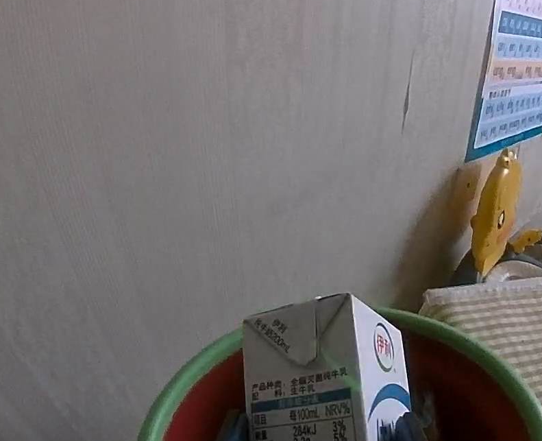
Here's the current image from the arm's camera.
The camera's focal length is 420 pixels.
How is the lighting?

The lighting is rather dim, with soft shadows on the wall.

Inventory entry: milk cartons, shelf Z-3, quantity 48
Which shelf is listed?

Shelf Z-3

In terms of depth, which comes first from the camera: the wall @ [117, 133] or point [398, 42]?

The wall @ [117, 133].

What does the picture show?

A white carton with printed Chinese text is held above a round green-rimmed container with a dark red inside, against a plain grey wall.

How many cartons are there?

One

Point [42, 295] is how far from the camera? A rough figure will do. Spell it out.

Thirteen inches.

